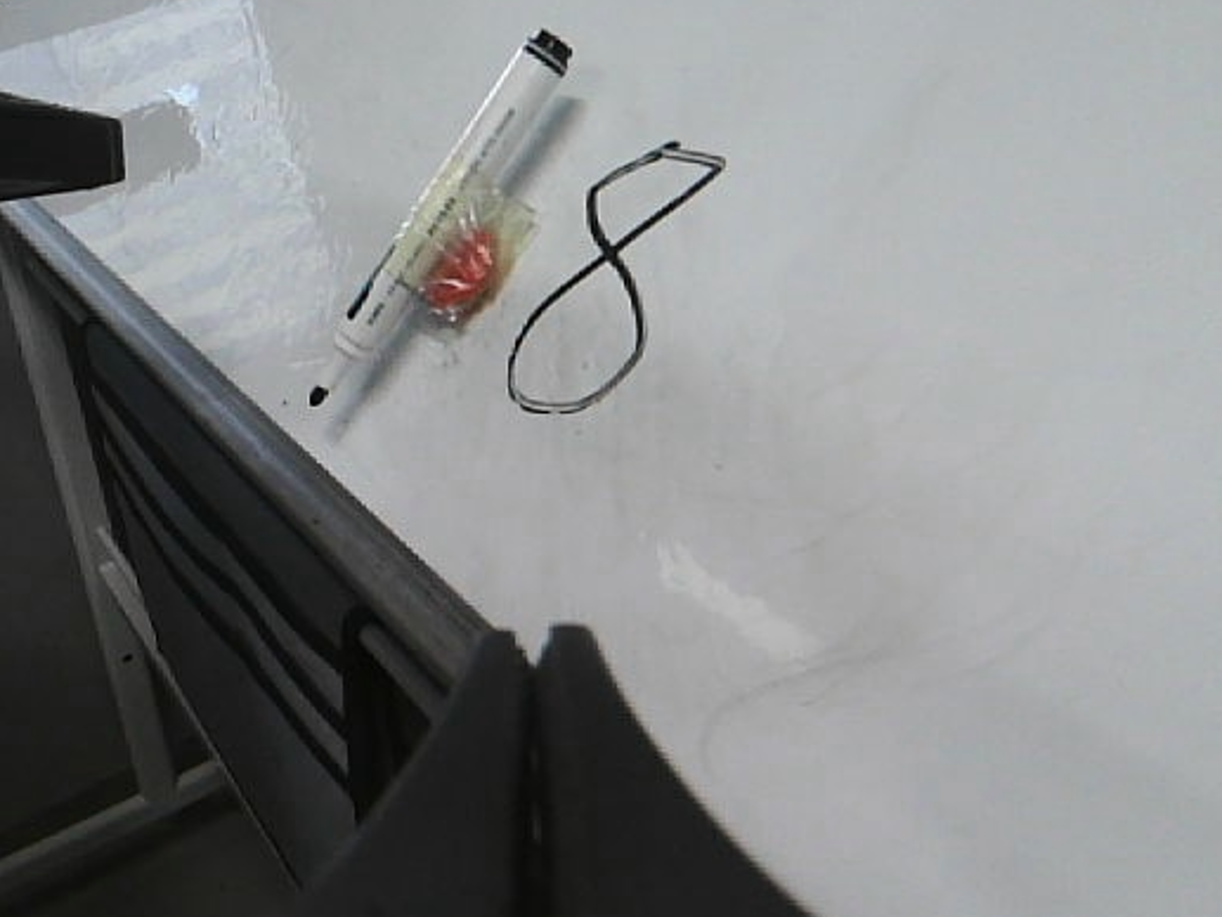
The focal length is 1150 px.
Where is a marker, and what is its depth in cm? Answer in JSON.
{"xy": [514, 102], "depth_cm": 35.0}
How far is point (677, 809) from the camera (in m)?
0.08
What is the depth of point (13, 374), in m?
1.05
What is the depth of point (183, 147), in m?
0.55
